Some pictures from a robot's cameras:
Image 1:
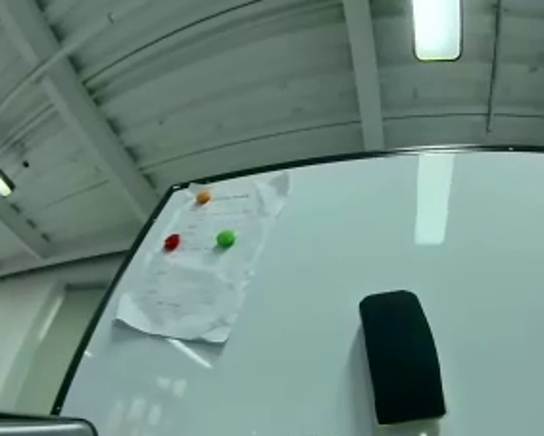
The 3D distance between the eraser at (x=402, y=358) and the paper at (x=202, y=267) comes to 29 cm.
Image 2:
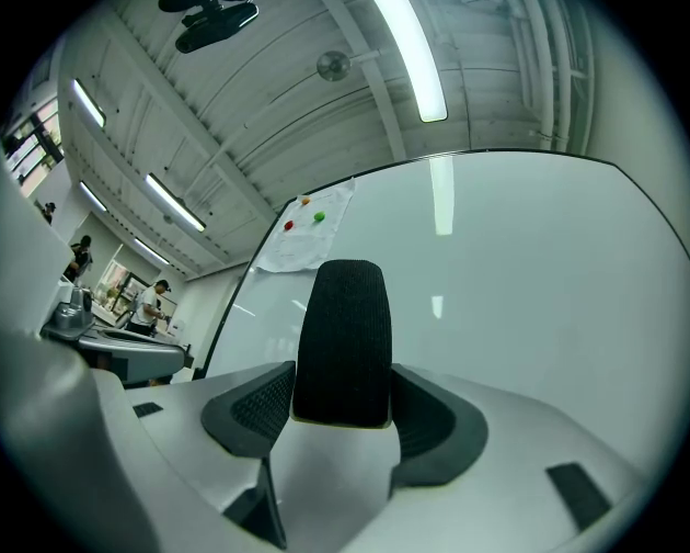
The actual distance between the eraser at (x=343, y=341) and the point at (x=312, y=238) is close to 27 cm.
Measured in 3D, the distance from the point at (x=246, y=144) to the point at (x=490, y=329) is 224 cm.
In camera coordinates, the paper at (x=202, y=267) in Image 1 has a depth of 39 cm.
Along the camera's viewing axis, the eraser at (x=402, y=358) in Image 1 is 18 cm out.
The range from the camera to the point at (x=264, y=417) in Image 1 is 21 cm.
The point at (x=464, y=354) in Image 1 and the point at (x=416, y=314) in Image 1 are 6 cm apart.
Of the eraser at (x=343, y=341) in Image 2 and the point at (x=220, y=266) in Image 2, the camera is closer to the eraser at (x=343, y=341) in Image 2.
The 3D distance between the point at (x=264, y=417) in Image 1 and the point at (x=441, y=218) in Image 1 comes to 30 cm.
